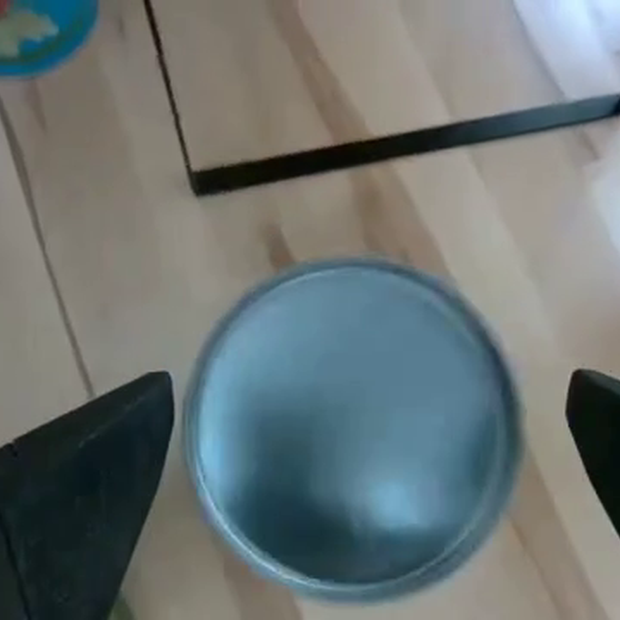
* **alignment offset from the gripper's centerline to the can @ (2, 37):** 13.0 centimeters to the left, 7.8 centimeters up.
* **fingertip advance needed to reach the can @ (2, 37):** 12.9 centimeters.
